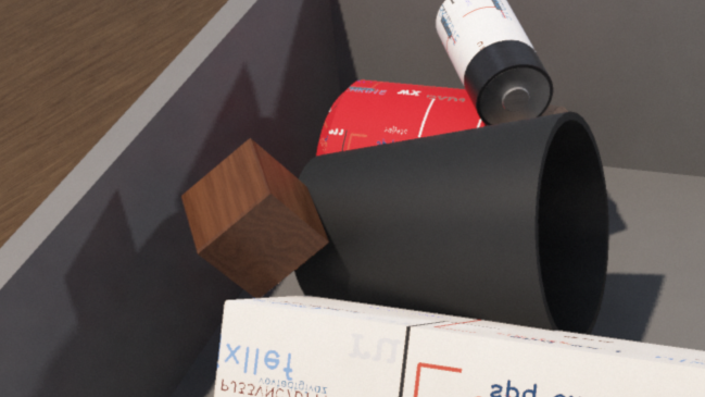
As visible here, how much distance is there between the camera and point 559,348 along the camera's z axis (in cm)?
49.2

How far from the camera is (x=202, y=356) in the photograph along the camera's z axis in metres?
0.667

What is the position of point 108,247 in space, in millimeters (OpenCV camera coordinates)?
(-90, 18, 583)

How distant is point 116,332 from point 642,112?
28.3 cm

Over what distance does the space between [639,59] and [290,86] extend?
0.534 feet

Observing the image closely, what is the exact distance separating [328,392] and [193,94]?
0.554 feet

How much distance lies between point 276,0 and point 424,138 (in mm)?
137

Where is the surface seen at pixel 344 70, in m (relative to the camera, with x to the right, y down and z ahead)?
(-0.004, -0.064, 0.786)

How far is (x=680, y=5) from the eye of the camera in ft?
2.306

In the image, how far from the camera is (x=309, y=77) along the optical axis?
0.752 meters

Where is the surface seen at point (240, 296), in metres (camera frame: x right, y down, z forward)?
(-0.050, 0.044, 0.701)

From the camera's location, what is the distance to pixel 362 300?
0.600 m

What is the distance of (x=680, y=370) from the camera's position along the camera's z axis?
1.573 feet

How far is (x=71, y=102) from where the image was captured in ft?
8.418

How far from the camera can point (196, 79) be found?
0.637 meters

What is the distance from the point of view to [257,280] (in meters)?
0.580
